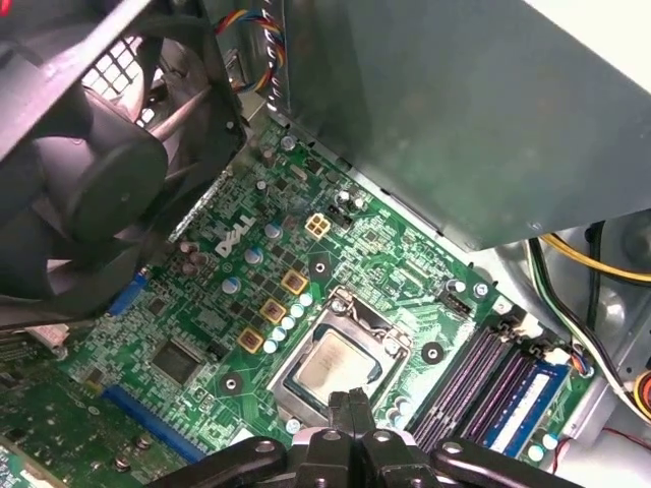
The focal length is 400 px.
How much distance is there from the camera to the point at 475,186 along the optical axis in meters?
0.162

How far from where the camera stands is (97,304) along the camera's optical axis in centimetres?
14.6

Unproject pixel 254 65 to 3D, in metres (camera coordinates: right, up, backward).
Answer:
(-0.033, 0.085, -0.184)

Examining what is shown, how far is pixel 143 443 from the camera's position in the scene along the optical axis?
175 mm

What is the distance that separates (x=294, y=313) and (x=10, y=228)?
0.128 metres

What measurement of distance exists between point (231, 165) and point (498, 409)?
0.189 metres

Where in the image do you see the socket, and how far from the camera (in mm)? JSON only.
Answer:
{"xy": [347, 351], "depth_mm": 206}

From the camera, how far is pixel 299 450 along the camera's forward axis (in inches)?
4.14

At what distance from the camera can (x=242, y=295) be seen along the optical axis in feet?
0.694

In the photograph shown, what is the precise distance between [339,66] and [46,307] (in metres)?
0.131

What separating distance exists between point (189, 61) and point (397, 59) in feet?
0.215

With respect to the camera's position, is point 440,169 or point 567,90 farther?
point 440,169

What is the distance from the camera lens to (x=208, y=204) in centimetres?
21.6

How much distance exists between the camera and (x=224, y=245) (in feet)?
0.702

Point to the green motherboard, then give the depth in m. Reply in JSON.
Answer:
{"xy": [203, 305], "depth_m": 0.209}

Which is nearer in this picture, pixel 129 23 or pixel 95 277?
pixel 129 23

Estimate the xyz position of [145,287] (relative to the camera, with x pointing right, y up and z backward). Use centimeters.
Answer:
(-9.4, -2.0, -20.8)

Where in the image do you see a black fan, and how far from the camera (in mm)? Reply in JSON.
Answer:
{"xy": [93, 174], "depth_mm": 101}

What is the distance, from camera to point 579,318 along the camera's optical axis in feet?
0.721
